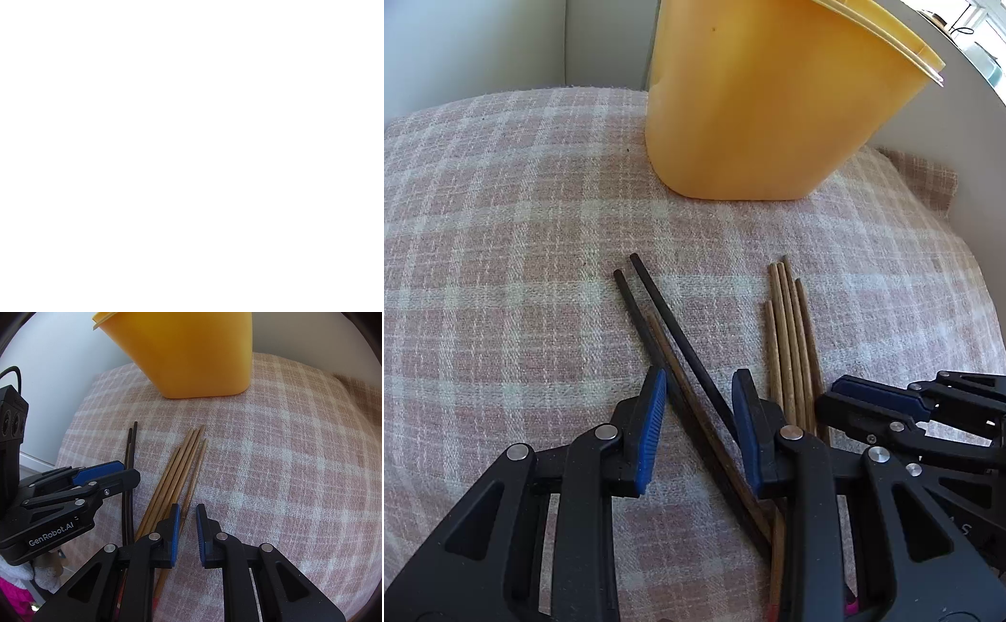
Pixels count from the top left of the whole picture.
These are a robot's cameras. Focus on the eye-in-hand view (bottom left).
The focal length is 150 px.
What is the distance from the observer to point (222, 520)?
114 mm

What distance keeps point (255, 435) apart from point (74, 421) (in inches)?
14.49

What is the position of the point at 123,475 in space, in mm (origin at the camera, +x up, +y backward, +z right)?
(-4, -113, -53)

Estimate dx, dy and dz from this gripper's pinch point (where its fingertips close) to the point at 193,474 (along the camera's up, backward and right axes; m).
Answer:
(0.033, -0.005, 0.003)

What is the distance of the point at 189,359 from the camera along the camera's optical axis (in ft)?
0.333

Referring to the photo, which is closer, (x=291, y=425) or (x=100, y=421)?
(x=291, y=425)

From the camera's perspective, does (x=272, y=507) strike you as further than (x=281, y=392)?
No

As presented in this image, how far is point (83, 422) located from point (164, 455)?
229 mm

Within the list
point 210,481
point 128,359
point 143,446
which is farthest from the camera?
point 128,359

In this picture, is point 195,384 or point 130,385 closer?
point 195,384

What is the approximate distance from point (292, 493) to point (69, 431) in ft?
1.358

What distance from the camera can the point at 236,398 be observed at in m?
0.143

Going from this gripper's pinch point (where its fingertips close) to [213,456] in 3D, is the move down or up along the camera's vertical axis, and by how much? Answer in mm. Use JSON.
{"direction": "up", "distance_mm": 49}

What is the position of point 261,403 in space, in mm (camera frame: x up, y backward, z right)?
(72, -132, 79)

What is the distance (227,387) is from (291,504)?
129mm

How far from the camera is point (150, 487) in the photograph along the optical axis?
145 millimetres

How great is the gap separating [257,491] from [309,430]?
8.8 cm

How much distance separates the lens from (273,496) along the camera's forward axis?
0.349ft

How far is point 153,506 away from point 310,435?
17.3 cm

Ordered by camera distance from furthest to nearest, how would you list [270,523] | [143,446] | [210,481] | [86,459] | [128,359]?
[128,359] → [86,459] → [143,446] → [210,481] → [270,523]

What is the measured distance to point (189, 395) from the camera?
155mm

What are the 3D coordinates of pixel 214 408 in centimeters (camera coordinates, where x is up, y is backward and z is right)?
(6.7, -14.7, 2.8)

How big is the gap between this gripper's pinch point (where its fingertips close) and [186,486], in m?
0.022

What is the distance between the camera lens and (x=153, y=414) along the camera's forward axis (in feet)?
0.563

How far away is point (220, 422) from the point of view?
140 mm

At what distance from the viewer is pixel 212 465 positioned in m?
0.131

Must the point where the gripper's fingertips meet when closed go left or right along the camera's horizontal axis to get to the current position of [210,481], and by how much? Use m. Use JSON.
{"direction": "right", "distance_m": 0.018}
